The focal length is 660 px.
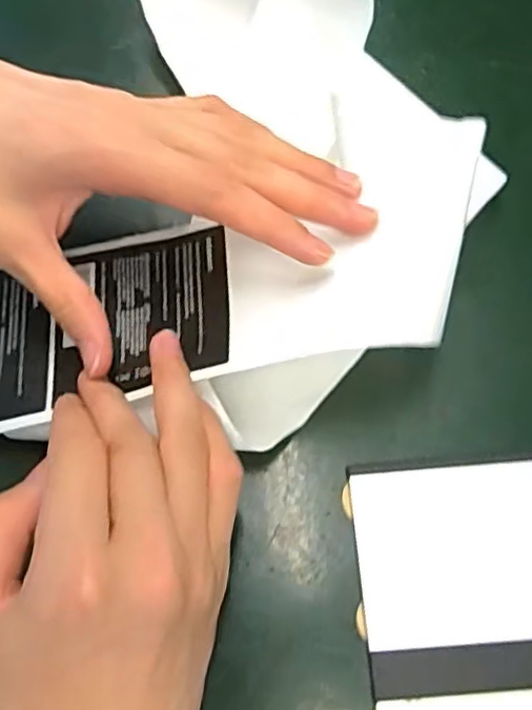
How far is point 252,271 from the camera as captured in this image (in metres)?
0.282

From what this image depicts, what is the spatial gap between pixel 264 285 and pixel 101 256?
3.29 inches

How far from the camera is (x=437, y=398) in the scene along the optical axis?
0.299 m

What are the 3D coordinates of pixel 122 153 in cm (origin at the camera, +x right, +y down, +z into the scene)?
(-5.0, -6.9, 24.3)

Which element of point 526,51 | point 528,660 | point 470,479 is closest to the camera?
point 528,660

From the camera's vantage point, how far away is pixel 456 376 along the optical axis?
0.305 meters

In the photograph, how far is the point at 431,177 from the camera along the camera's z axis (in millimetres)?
284

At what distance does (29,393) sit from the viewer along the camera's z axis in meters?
0.279

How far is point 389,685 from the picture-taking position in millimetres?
247

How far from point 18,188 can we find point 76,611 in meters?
0.155

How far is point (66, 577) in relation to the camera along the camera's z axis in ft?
0.601

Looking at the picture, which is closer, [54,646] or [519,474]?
[54,646]

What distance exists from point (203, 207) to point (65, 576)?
0.449 ft

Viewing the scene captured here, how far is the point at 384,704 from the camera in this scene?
244 millimetres

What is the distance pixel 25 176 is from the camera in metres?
0.250

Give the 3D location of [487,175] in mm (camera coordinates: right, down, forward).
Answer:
(106, -84, 330)

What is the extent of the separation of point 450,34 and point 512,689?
336 millimetres

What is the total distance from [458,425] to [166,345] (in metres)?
0.135

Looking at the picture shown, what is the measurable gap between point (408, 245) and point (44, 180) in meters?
0.140

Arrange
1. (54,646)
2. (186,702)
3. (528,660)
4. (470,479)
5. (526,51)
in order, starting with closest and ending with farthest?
(54,646)
(186,702)
(528,660)
(470,479)
(526,51)

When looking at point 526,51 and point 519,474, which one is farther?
point 526,51

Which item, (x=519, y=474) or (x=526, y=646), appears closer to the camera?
(x=526, y=646)

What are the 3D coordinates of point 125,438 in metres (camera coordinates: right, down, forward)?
(-0.047, 0.029, 0.221)
